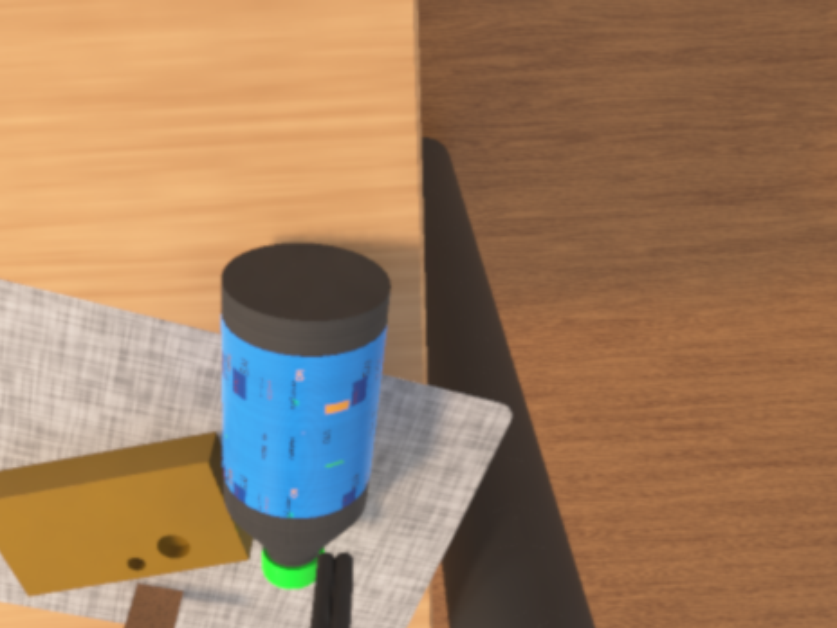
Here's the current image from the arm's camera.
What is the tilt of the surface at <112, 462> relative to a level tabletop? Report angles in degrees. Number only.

90

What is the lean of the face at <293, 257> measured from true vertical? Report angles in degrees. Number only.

0

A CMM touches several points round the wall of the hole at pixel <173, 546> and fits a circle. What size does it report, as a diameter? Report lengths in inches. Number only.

0.7

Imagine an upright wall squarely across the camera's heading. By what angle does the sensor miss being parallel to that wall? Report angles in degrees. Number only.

60

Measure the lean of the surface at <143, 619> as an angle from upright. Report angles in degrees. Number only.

0

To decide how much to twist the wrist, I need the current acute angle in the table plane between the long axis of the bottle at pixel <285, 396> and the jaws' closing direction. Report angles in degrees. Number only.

85

